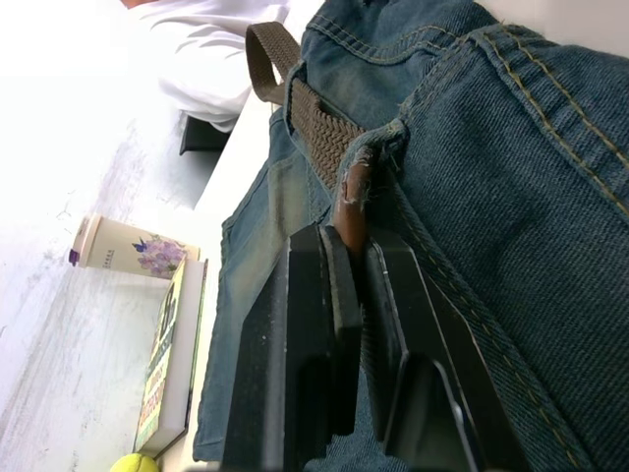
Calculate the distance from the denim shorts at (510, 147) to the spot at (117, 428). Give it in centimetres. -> 62.7 cm
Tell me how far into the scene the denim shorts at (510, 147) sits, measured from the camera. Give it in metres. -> 0.093 m
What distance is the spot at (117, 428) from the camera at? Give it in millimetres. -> 540 mm
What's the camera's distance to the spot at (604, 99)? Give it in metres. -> 0.083 m
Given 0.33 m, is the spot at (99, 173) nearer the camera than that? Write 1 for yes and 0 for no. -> 0
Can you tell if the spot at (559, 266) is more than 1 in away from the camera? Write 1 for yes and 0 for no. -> 1
